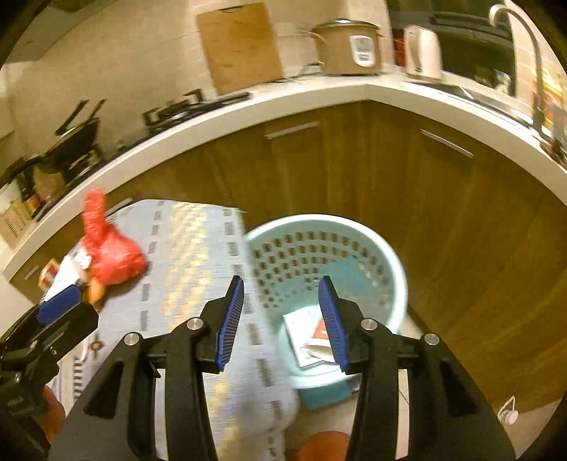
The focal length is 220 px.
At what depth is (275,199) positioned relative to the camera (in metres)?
0.61

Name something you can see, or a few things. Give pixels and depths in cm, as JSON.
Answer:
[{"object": "wooden cabinets", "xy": [443, 220], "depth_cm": 45.0}]

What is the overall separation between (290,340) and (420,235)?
18.62 inches

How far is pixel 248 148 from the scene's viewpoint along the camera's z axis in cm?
48.9

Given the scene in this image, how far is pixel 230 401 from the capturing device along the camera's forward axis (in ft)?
0.43

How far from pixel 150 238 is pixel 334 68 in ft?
2.62

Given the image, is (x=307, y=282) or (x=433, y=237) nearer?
(x=307, y=282)

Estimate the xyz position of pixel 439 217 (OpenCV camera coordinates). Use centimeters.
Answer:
(40.8, -3.6, 46.1)

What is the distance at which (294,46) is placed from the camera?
78.1 cm

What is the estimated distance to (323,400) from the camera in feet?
1.14

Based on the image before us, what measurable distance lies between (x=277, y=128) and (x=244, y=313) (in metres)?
0.43

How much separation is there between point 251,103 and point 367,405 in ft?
1.69

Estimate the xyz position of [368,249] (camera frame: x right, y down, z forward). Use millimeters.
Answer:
(132, 28, 316)

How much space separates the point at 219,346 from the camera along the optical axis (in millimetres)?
68

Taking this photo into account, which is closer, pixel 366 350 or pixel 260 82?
pixel 366 350

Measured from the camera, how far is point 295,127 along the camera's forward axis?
0.50 metres

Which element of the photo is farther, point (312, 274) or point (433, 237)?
point (433, 237)

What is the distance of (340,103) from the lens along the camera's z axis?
0.48m
